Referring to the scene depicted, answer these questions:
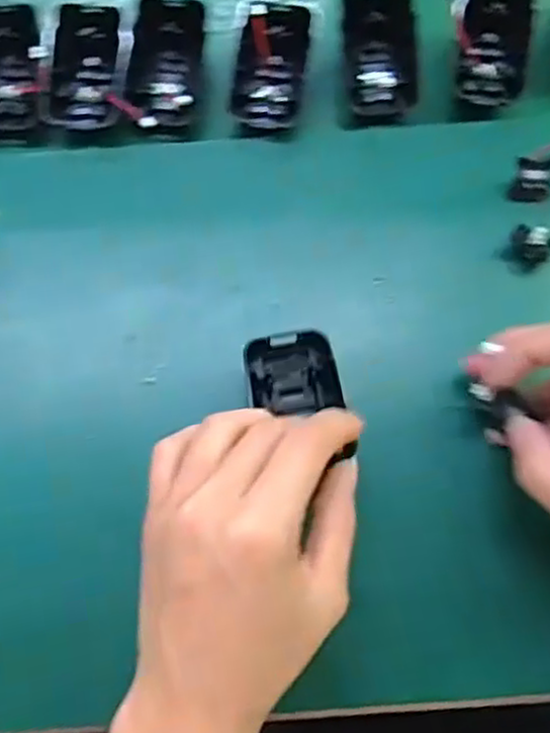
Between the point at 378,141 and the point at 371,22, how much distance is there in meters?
0.07

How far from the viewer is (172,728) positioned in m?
0.27

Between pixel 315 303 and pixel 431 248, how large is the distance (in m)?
0.07

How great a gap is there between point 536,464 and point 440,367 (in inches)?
3.23

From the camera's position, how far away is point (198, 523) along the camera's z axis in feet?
0.86

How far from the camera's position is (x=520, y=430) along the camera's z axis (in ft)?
1.09

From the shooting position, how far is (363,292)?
39.2 centimetres

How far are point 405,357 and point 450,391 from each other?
2.9 centimetres

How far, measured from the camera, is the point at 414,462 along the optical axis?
0.38 meters

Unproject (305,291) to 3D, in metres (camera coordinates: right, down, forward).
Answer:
(0.016, -0.041, 0.395)

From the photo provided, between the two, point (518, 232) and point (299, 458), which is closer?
point (299, 458)

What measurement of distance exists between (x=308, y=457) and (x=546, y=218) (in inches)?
8.63

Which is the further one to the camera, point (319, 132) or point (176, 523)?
point (319, 132)

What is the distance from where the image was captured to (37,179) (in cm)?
40.7

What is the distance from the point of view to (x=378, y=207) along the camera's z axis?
406 millimetres

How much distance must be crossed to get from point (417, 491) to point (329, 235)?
0.476ft

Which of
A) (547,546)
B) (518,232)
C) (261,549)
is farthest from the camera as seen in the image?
(518,232)

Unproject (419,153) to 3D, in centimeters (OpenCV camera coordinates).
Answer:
(8.4, -12.5, 42.2)

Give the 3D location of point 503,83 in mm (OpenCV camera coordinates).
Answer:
(132, -164, 418)

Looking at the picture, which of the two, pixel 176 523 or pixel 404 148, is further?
pixel 404 148

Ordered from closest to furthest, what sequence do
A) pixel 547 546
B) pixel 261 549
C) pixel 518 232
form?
1. pixel 261 549
2. pixel 547 546
3. pixel 518 232

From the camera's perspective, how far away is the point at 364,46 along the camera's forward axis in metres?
0.42

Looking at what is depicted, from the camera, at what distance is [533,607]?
35.1 centimetres
